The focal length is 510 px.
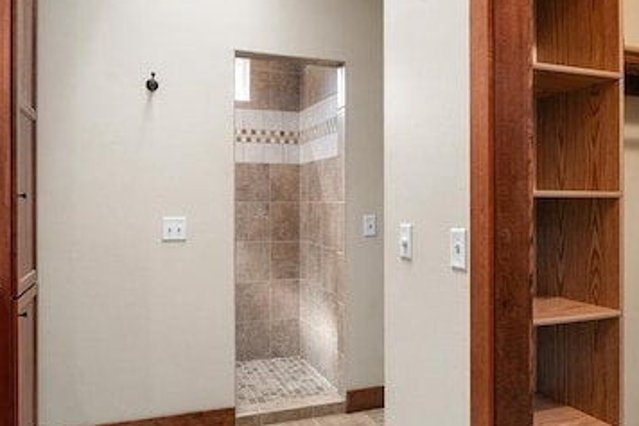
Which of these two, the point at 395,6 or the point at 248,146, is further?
the point at 248,146

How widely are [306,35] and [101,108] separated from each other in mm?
1213

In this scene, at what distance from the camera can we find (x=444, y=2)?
1586 millimetres

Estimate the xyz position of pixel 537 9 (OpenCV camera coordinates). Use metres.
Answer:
(0.85, -0.79, 1.98)

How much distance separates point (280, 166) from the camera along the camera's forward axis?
4213mm

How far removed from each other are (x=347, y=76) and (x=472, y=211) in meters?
1.86

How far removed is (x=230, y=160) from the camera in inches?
113

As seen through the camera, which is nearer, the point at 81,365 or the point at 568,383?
the point at 568,383

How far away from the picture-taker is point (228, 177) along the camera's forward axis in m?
2.86

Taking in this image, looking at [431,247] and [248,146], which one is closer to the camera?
[431,247]

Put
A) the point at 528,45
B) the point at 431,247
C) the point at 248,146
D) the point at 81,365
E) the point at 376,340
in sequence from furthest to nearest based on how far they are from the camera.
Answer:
the point at 248,146 → the point at 376,340 → the point at 81,365 → the point at 431,247 → the point at 528,45

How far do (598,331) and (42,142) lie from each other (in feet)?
8.42

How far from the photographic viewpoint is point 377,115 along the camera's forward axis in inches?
124

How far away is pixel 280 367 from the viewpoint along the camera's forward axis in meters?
3.94

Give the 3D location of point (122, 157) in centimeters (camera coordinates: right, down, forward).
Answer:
(-102, -29, 267)

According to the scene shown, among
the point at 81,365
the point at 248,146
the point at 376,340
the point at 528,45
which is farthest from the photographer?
the point at 248,146

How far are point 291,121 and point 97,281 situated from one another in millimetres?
2126

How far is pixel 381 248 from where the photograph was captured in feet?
10.4

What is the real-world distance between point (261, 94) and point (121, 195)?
1.83 meters

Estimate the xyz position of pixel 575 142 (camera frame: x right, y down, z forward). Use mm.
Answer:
(944, -260, 1881)

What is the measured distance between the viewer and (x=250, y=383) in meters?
3.57

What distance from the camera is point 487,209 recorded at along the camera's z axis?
4.53 feet

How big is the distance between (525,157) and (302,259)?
293 cm
